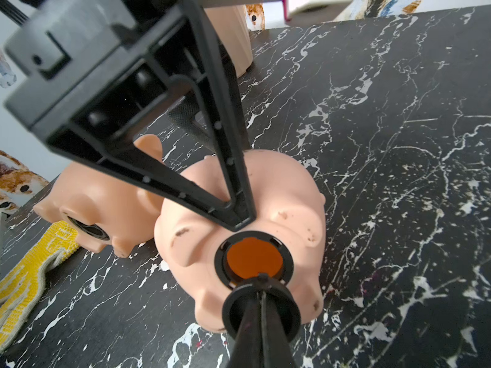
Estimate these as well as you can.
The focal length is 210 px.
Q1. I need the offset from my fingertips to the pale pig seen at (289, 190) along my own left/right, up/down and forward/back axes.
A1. Right 13 mm; up 39 mm; forward 31 mm.

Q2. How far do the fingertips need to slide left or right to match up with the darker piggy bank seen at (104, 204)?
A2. Left 146 mm.

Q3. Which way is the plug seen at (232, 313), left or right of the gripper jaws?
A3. Left.

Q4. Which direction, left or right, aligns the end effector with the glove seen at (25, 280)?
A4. Left.

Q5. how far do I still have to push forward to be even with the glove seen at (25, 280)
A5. 136 mm.

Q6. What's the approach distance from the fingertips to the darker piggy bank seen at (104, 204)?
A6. 97 mm.

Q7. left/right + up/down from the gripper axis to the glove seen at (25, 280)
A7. Left 333 mm; down 149 mm.

